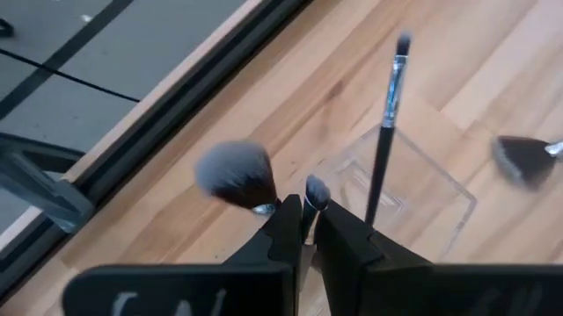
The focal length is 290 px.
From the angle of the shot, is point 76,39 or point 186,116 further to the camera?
point 76,39

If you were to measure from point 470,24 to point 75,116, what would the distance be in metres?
1.367

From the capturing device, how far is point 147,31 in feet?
3.947

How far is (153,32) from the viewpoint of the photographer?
3.937 ft

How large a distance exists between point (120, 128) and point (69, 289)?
0.640 feet

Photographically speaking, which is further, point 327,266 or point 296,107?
point 296,107

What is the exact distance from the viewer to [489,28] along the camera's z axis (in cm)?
21.8

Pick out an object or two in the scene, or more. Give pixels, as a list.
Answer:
- clear holder (400,179)

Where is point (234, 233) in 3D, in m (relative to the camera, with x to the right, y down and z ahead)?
(-0.035, 0.051, 0.201)

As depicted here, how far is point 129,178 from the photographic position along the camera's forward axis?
0.685 feet

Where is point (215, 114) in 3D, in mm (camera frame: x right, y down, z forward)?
(-52, -35, 217)

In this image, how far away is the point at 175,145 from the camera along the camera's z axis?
0.214 metres

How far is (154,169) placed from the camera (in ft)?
0.694

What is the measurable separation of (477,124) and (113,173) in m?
0.263

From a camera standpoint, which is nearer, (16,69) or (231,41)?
(231,41)

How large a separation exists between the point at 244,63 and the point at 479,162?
0.615 feet

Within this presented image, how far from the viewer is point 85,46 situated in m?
1.206

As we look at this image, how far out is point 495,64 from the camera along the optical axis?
213mm
